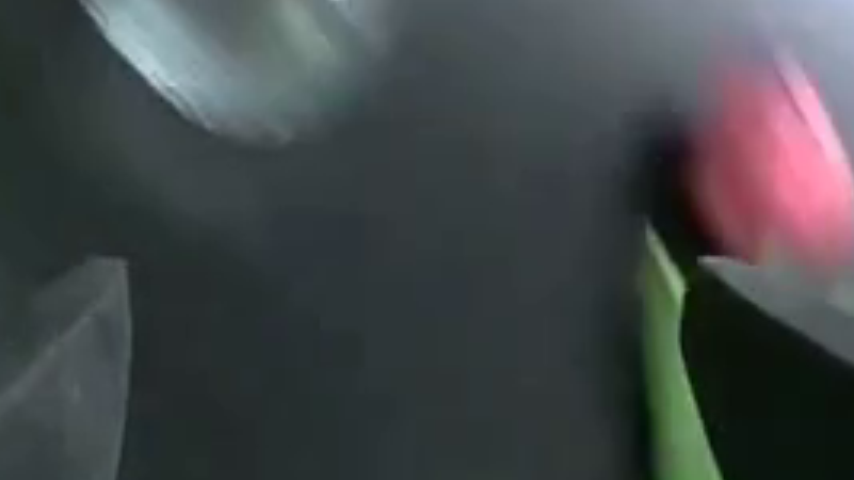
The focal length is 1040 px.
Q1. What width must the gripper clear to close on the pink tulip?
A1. 3.6 centimetres.

